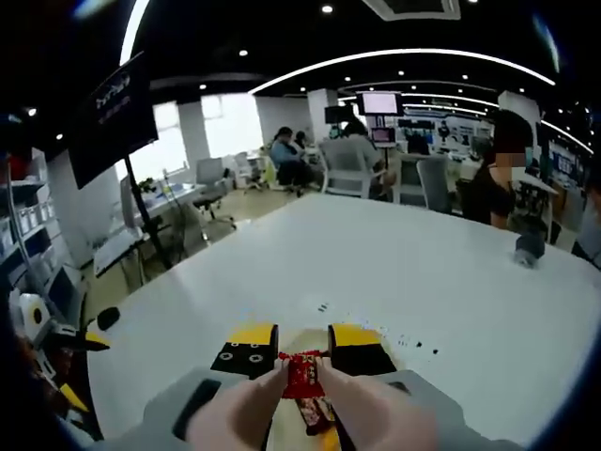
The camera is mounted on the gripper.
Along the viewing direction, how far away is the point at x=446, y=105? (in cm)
388.8
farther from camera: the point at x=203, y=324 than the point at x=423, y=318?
yes
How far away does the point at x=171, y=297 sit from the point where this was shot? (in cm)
43.3
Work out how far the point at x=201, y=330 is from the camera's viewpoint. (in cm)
34.0
